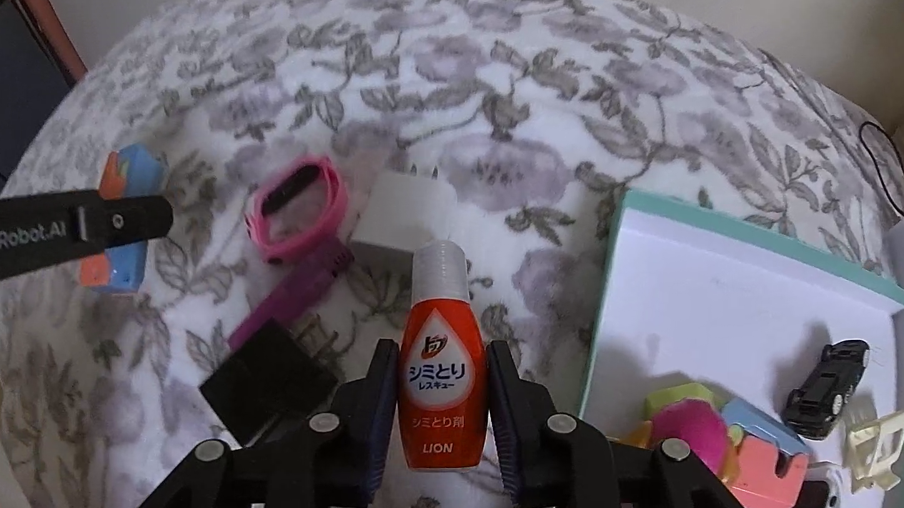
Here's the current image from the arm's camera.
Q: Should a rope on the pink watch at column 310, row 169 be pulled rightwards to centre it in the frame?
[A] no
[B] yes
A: [B] yes
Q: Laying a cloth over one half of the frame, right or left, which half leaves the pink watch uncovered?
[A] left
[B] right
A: [B] right
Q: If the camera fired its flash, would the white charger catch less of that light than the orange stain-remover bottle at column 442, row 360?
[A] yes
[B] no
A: [A] yes
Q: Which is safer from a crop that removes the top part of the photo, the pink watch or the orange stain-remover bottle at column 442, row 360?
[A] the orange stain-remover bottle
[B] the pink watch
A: [A] the orange stain-remover bottle
